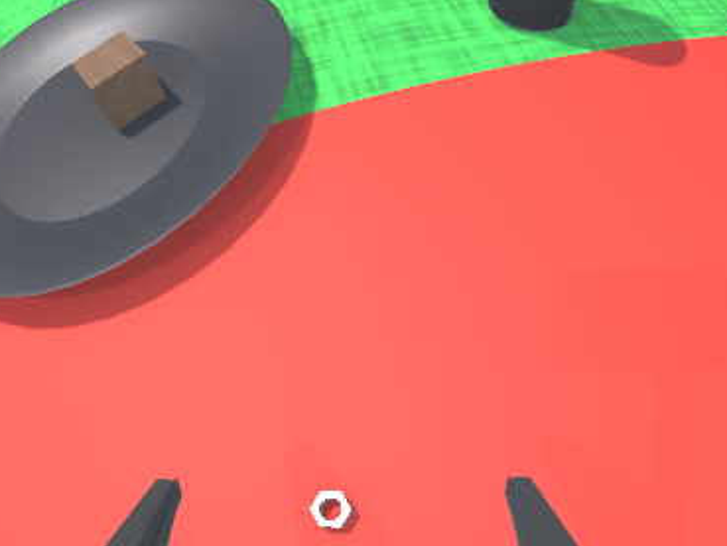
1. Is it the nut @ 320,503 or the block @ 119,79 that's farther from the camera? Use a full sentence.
Of the nut @ 320,503 and the block @ 119,79, the one sitting further away is the block.
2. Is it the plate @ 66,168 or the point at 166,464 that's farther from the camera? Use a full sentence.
Of the plate @ 66,168 and the point at 166,464, the one sitting further away is the plate @ 66,168.
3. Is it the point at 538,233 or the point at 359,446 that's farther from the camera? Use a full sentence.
Of the point at 538,233 and the point at 359,446, the one sitting further away is the point at 538,233.
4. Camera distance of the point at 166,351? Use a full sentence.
The distance between the lens and the point at 166,351 is 22.8 cm.
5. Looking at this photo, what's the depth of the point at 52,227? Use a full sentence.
The point at 52,227 lies at roughly 25.9 cm from the camera.
